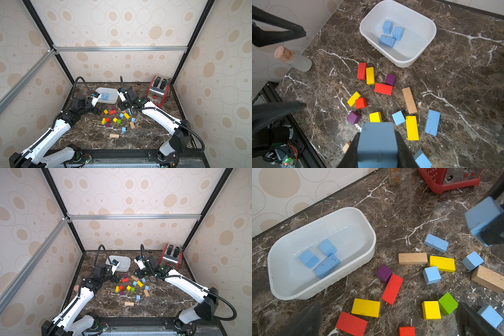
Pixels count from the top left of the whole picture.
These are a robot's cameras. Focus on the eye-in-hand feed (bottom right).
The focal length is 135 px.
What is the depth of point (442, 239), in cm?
39.6
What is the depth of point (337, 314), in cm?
30.5
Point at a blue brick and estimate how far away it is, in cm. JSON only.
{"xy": [436, 243], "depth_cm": 37.3}
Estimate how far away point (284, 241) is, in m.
0.348
